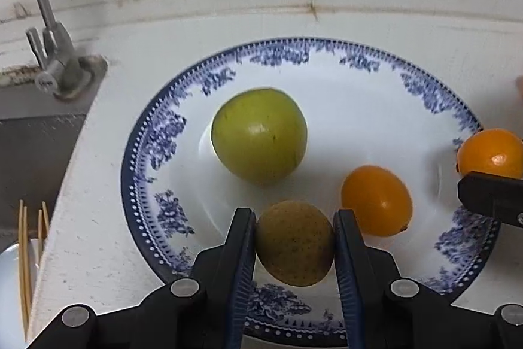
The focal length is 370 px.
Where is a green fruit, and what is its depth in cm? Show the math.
Position in the image: (260, 131)
Edge pixels: (218, 157), (303, 115)
Size in pixels = sqrt((303 - 218)^2 + (157 - 115)^2) = 95 px
Real size: about 4.7 cm
Distance from the camera = focal length * real size / size in pixels = 370 * 4.7 / 95 = 18.3 cm
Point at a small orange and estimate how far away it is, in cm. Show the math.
Position in the image: (379, 199)
Edge pixels: (353, 171), (402, 231)
Size in pixels = sqrt((402 - 353)^2 + (231 - 171)^2) = 77 px
Real size: about 3.7 cm
Distance from the camera = focal length * real size / size in pixels = 370 * 3.7 / 77 = 17.8 cm
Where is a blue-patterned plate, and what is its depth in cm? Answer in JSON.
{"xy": [369, 106], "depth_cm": 24.4}
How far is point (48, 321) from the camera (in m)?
0.133
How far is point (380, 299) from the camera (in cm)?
7.4
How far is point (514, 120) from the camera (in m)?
0.248
